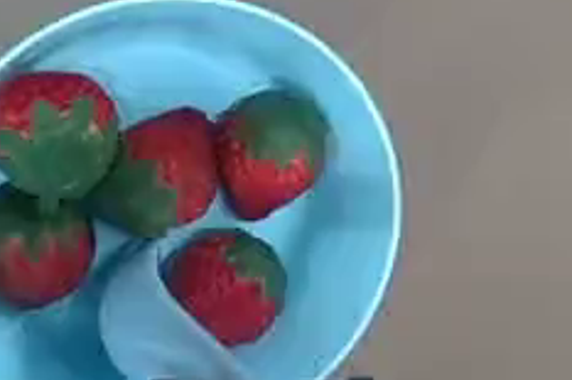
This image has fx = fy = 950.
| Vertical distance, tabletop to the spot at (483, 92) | 0 inches |
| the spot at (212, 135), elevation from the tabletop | 1 inch |
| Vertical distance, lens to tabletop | 11 inches |
